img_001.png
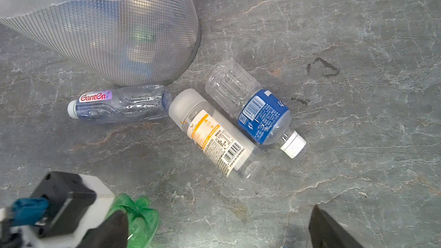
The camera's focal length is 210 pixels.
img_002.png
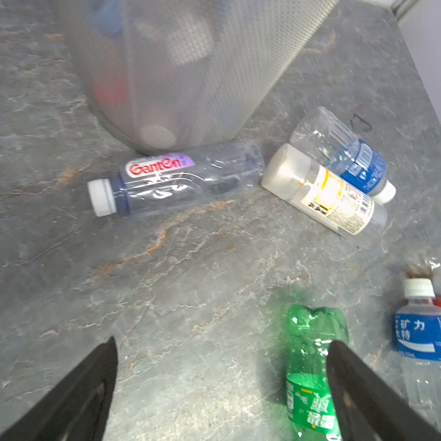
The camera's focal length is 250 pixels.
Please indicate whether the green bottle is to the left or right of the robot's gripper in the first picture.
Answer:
Left
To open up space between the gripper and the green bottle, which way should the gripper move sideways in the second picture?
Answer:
Left
